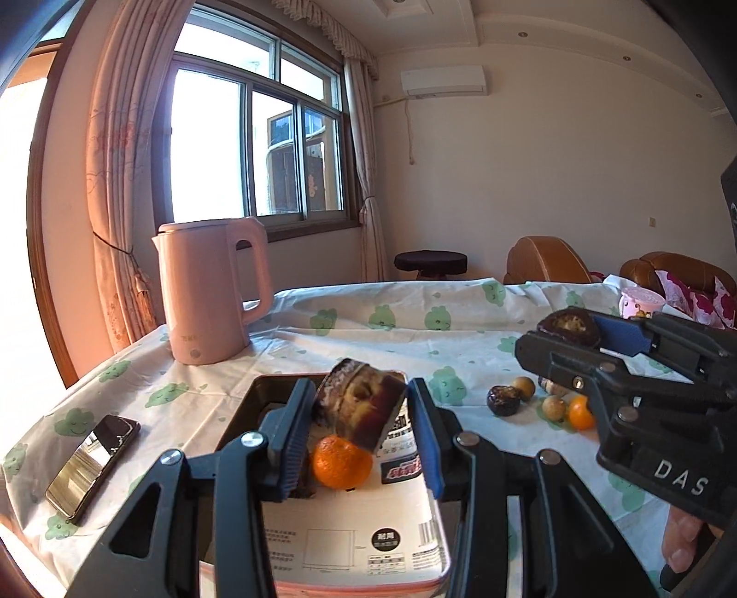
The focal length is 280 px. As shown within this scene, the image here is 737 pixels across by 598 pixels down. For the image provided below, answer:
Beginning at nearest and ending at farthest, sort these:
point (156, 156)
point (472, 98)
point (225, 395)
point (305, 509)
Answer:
point (305, 509) → point (225, 395) → point (156, 156) → point (472, 98)

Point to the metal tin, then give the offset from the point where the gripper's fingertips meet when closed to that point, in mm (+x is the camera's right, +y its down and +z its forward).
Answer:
(277,384), offset (-83, 35, 137)

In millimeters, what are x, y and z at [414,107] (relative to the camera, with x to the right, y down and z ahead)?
(508, -1955, 2088)

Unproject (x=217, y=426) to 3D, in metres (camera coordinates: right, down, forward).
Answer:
(-0.148, 0.115, 0.248)

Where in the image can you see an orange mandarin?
[342,462]

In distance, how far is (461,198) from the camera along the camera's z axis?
7.382 feet

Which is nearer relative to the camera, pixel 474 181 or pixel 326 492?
pixel 326 492

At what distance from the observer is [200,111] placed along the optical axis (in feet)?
3.108

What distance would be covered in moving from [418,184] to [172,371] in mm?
2529

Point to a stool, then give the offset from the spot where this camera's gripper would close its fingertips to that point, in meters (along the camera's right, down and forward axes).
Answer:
(431, 265), offset (0.532, -0.407, 1.912)

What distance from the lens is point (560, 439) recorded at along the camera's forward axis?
19.5 cm

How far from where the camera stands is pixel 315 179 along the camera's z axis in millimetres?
1928

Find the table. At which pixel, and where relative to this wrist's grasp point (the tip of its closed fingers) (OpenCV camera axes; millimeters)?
(369, 322), offset (15, -22, 331)

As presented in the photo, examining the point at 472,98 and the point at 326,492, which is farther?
the point at 472,98

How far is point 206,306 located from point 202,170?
1.128 m

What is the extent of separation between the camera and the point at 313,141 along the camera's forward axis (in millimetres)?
1882

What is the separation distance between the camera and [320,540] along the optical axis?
14.0 centimetres

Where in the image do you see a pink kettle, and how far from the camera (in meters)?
(210, 290), 0.365 meters

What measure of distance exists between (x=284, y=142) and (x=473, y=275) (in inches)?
76.36

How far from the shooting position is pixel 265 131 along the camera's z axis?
1.411 meters

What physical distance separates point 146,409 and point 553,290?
0.683 m

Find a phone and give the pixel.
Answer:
[92, 465]

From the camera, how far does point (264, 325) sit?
0.478m
